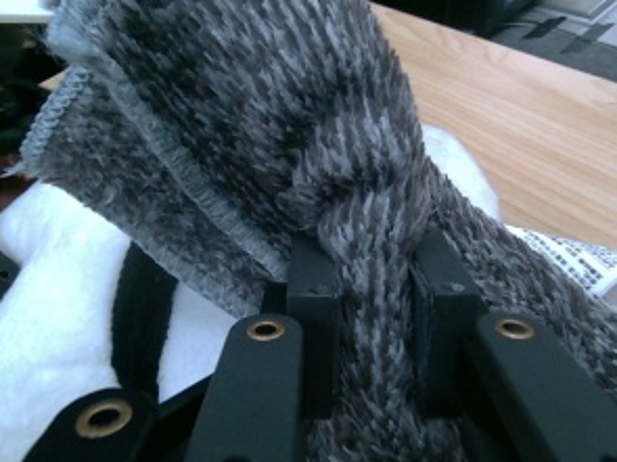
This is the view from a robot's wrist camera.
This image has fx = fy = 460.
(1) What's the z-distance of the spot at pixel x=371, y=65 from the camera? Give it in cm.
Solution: It's about 8.3 centimetres away.
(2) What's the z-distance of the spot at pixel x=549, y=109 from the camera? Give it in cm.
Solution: It's about 29.9 centimetres away.
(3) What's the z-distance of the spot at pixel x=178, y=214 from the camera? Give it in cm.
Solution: It's about 10.1 centimetres away.
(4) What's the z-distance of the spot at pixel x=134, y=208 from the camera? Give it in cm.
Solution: It's about 9.9 centimetres away.
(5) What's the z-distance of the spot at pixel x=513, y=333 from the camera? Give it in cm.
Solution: It's about 6.8 centimetres away.
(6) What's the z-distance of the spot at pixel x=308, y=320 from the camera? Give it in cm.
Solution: It's about 7.4 centimetres away.
